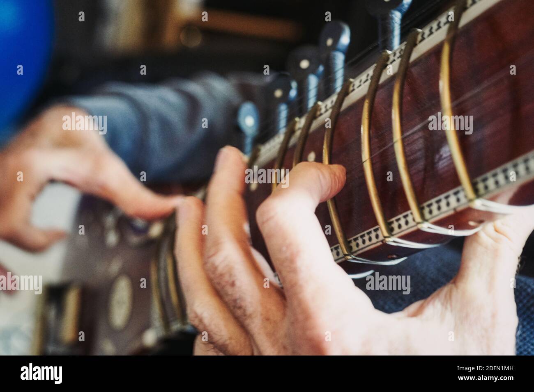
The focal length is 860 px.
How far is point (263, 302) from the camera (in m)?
0.407
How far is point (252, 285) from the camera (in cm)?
41.2
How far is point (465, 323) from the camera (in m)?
0.386
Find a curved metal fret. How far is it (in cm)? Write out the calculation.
Position in the image: (401, 145)
Opposite edges: (410, 32), (428, 232)
Size in pixels = √((428 − 410)² + (232 − 32)²) = 201 px
Real size ≈ 8.4 cm
Depth = focal length × real size ÷ size in pixels = 860 × 8.4 ÷ 201 = 35.9 cm
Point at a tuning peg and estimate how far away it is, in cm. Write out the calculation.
Position in the image: (334, 54)
Opposite edges: (331, 94), (335, 21)
Size in pixels = √((335 − 331)² + (94 − 21)²) = 73 px
Real size ≈ 3.9 cm
Depth = focal length × real size ÷ size in pixels = 860 × 3.9 ÷ 73 = 45.9 cm
